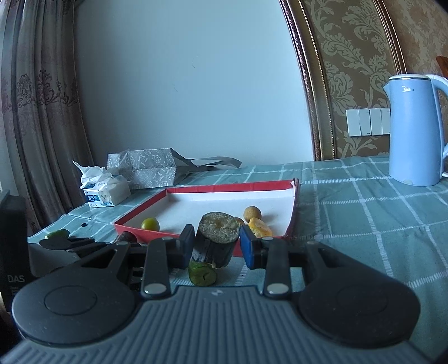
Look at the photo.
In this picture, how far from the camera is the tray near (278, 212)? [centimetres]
35.0 cm.
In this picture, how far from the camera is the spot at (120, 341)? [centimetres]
3.4 cm.
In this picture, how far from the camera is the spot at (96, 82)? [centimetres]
101.3 cm.
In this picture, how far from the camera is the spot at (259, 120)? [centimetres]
77.0 cm.
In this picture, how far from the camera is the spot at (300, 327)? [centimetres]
3.9 cm.
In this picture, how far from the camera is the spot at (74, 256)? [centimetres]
16.9 cm.
